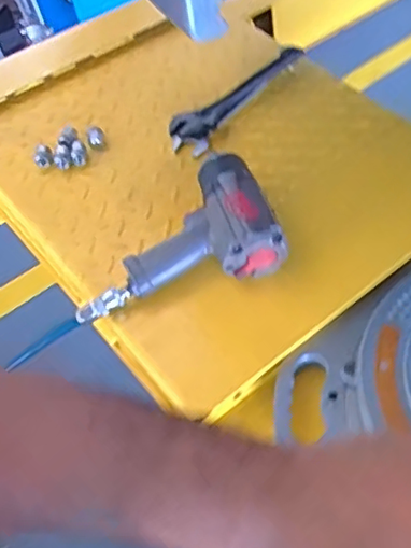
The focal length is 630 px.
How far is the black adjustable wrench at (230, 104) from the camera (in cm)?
90.2
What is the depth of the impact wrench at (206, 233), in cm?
72.0
